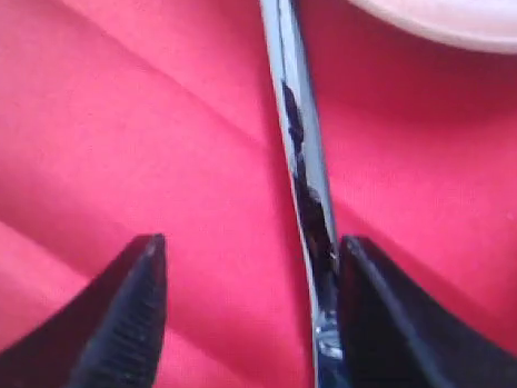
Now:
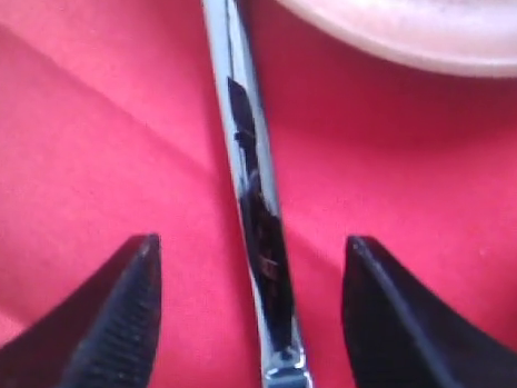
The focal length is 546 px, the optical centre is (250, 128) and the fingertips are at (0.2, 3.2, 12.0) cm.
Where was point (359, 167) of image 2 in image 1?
[398, 139]
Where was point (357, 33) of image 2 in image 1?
[400, 16]
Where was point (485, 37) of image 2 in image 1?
[513, 19]
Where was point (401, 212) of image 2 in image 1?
[435, 181]
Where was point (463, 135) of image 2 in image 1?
[492, 108]
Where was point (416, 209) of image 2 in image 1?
[448, 177]
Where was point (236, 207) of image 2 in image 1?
[288, 177]
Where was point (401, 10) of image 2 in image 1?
out of view
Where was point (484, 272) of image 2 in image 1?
[512, 235]
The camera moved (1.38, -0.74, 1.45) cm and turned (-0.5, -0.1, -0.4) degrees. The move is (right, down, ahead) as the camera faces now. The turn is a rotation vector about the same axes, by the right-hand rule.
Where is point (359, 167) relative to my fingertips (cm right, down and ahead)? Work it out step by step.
Match in image 1: (398, 139)
Lens distortion: small
Corrected for the turn = (398, 139) rotated by (0.5, 0.1, 0.4) degrees = (399, 135)
Shift in x = 399 - 359 = 40 px
Pixels from centre = 399 - 250 = 149 px
Depth = (focal length * move right - pixels from centre * move ahead) / shift = (546 * 1.38 - 149 * 1.45) / 40 = (753.48 - 216.05) / 40 = 537.43 / 40 = 13.4 cm
Right of the camera = (x - centre x) * depth / focal length = (359 - 250) * 13.4 / 546 = 2.7 cm
Down from the camera = (y - centre y) * depth / focal length = (167 - 128) * 13.4 / 546 = 1.0 cm
From the fingertips = (right, down, depth) - fingertips = (2.7, 1.0, 13.4) - (0.2, 3.2, 12.0) = (2.5, -2.2, 1.4) cm
If I closed now, would that point be between the fingertips? no
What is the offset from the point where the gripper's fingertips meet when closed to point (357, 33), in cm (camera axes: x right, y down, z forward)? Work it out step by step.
Match in image 1: (400, 16)
Lens distortion: small
Corrected for the turn = (400, 16) rotated by (0.5, 0.1, 0.4) degrees = (402, 12)
Shift in x = 402 - 357 = 45 px
Pixels from centre = 402 - 250 = 152 px
Depth = (focal length * move right - pixels from centre * move ahead) / shift = (546 * 1.38 - 152 * 1.45) / 45 = (753.48 - 220.4) / 45 = 533.08 / 45 = 11.8 cm
Right of the camera = (x - centre x) * depth / focal length = (357 - 250) * 11.8 / 546 = 2.3 cm
Down from the camera = (y - centre y) * depth / focal length = (33 - 128) * 11.8 / 546 = -2.1 cm
From the fingertips = (right, down, depth) - fingertips = (2.3, -2.1, 11.8) - (0.2, 3.2, 12.0) = (2.1, -5.3, -0.2) cm
If I closed now, would that point be between the fingertips? no
